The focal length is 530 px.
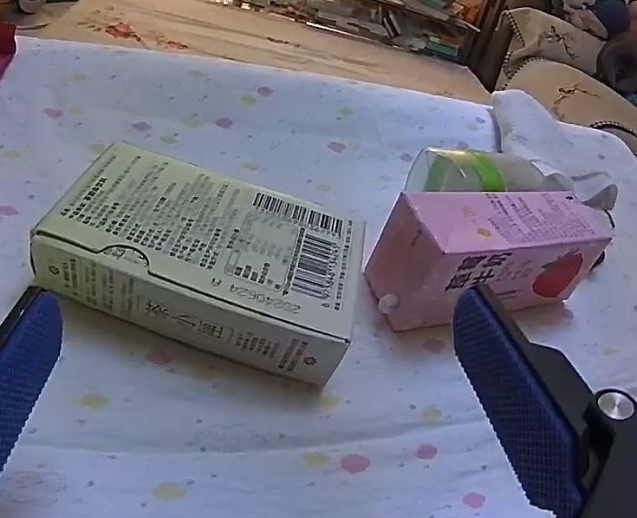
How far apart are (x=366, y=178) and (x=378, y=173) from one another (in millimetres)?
11

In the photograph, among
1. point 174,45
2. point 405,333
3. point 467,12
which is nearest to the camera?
point 405,333

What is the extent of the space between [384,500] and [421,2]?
8.460 feet

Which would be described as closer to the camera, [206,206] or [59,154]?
[206,206]

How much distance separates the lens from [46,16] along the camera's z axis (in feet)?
6.236

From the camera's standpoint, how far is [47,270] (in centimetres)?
17.6

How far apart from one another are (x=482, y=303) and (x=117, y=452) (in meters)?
0.117

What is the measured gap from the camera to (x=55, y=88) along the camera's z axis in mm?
263

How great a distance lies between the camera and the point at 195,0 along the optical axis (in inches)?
83.91

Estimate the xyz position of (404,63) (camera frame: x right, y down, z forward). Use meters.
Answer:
(0.389, -0.832, 2.192)

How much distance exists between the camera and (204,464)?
160mm

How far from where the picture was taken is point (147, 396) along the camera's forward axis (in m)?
0.171

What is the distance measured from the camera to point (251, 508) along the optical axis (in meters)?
0.154

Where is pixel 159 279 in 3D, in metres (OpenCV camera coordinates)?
(-0.052, 0.008, 0.172)

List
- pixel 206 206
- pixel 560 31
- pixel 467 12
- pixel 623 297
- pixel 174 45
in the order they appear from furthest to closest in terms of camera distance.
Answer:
pixel 467 12 > pixel 560 31 > pixel 174 45 > pixel 623 297 > pixel 206 206

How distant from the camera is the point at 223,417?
175 mm

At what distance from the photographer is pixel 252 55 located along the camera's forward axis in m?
1.798

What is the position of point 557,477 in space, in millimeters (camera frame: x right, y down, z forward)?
(37, 35, 72)

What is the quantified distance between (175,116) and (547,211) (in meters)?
0.208

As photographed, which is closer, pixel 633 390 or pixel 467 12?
pixel 633 390

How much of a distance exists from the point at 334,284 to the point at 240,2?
242.7cm

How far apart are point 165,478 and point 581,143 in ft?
1.407
